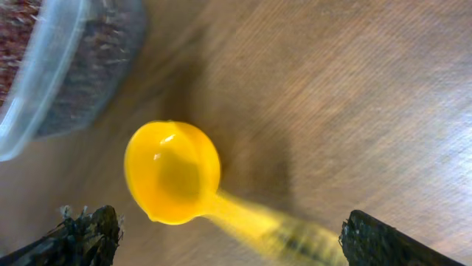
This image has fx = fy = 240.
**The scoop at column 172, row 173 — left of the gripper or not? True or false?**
true

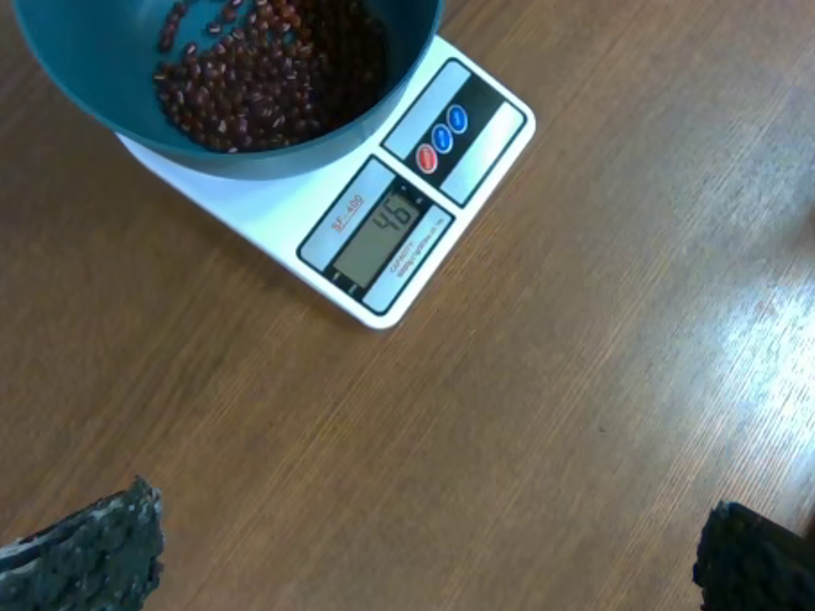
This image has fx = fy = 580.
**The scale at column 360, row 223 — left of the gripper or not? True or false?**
true

